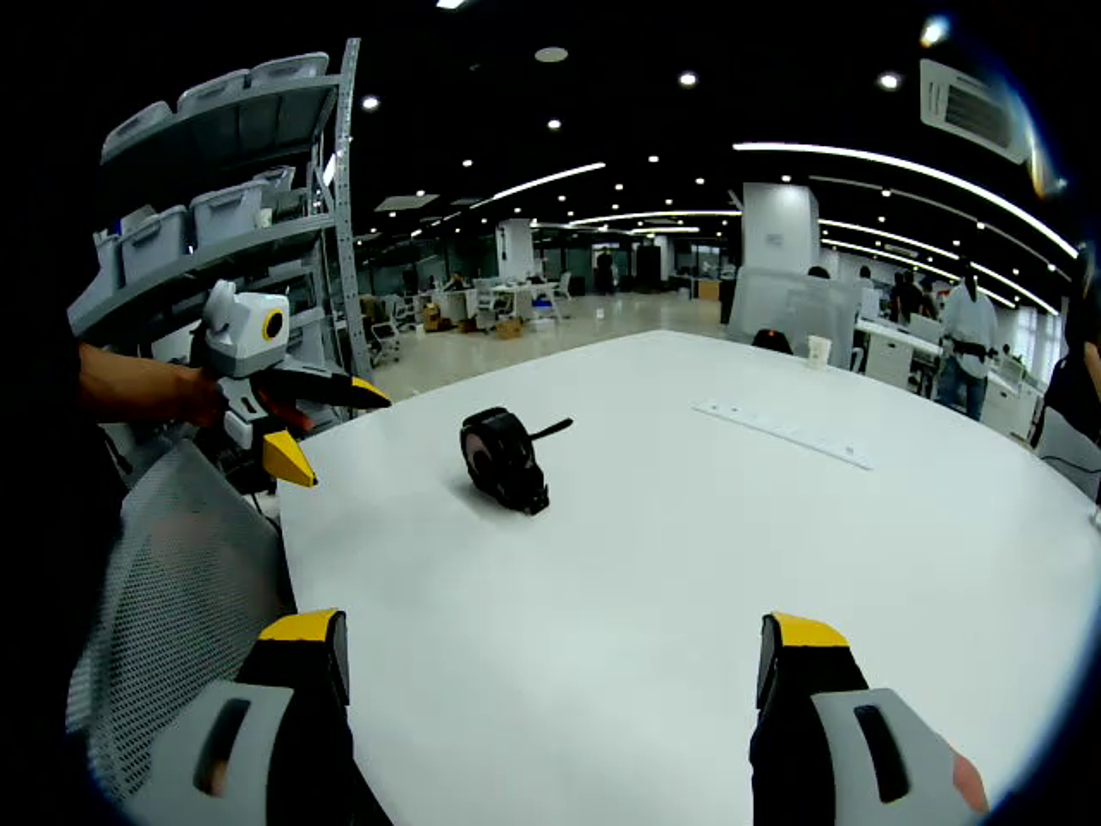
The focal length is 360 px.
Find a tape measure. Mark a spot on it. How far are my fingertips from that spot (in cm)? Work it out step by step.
Where the fingertips would meet: pixel (566, 604), depth: about 12.5 cm
Tape measure: pixel (506, 455), depth: about 32.9 cm
Forward = object depth - fingertip depth = 32.9 - 12.5 = 20.4 cm
Right of the fingertips: about -4.8 cm
Down from the fingertips: about -4.6 cm
Straight-line distance = sqrt(forward^2 + right^2 + down^2) = sqrt(20.4^2 + (-4.8)^2 + (-4.6)^2) = 21.5 cm
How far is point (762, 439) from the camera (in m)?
0.430
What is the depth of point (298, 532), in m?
0.319
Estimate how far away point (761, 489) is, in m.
0.339
